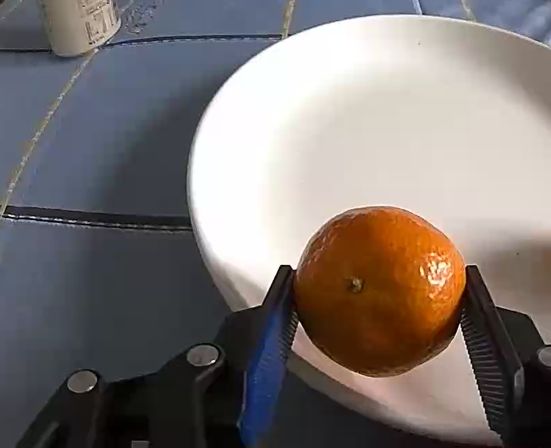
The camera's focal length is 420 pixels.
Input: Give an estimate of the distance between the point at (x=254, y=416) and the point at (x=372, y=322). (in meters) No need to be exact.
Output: approx. 0.04 m
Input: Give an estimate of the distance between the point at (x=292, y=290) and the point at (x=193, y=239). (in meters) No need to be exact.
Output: approx. 0.09 m
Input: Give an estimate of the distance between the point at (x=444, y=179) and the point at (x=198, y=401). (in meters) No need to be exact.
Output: approx. 0.17 m
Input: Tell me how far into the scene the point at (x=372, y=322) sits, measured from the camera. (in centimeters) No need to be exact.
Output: approx. 10 cm
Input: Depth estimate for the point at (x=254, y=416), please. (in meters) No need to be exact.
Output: approx. 0.08 m
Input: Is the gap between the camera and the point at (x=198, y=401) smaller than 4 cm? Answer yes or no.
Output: no
